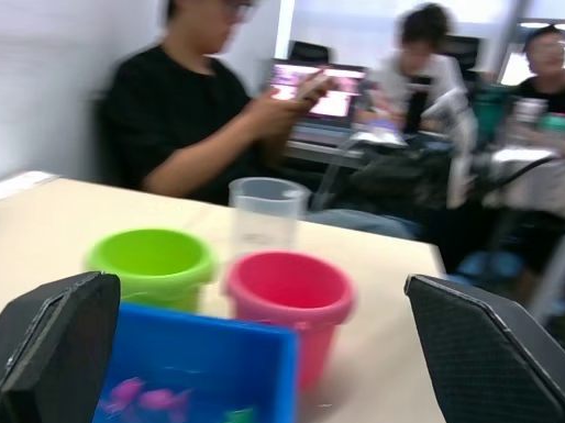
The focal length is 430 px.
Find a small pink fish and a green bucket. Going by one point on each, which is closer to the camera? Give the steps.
Small pink fish: pixel (163, 400), depth ≈ 34.1 cm
Green bucket: pixel (173, 279), depth ≈ 37.6 cm
Depths: 34.1 < 37.6
Answer: small pink fish
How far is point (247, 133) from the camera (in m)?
0.914
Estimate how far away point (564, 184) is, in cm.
42.5
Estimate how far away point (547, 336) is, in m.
0.068
